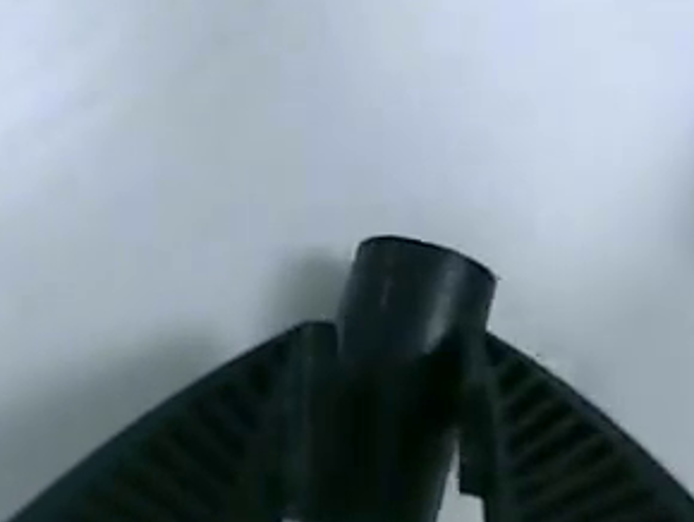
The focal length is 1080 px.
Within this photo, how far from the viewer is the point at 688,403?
13.6 centimetres

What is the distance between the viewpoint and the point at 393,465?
12.5 cm

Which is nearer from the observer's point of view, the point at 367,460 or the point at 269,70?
the point at 367,460

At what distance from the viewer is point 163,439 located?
11.0cm

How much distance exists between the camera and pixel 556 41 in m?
0.15

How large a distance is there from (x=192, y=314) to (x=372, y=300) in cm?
2.7

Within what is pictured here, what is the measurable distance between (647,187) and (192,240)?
62mm

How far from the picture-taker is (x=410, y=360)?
126 millimetres

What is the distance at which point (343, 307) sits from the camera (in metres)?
0.13

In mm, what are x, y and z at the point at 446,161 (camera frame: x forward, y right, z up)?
(147, 14, 14)

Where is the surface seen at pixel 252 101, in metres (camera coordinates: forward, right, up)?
(0.150, -0.013, 0.022)

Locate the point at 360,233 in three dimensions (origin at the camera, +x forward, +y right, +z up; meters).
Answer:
(0.144, 0.002, 0.004)

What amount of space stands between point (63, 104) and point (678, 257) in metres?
0.09

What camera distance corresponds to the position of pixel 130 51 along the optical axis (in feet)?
0.50

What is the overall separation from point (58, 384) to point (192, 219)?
0.088ft

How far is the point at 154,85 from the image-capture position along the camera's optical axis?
0.15 metres

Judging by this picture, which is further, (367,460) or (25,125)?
(25,125)

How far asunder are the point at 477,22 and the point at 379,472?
0.07 meters

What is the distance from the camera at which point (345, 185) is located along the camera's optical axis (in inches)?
5.76

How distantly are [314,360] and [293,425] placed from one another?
10 mm
